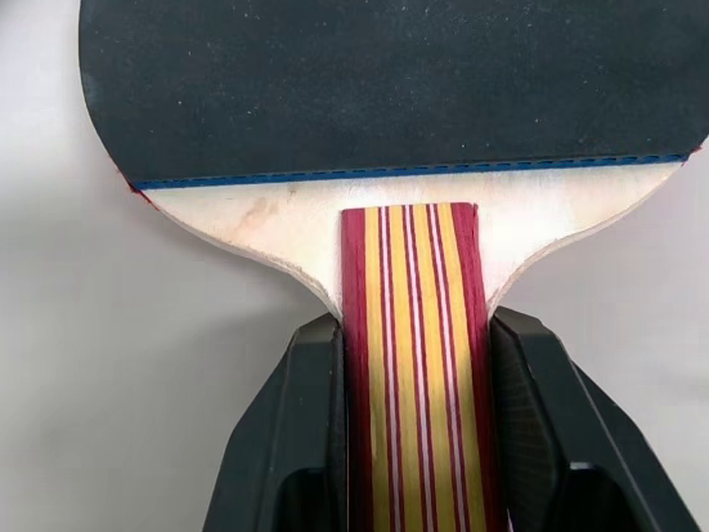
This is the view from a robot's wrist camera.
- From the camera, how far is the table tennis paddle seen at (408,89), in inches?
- 4 in
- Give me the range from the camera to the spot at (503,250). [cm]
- 9 cm
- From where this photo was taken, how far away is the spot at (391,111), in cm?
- 10 cm
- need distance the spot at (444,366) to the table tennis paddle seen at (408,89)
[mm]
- 57 mm
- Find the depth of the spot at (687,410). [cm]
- 12 cm
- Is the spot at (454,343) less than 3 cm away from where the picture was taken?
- No
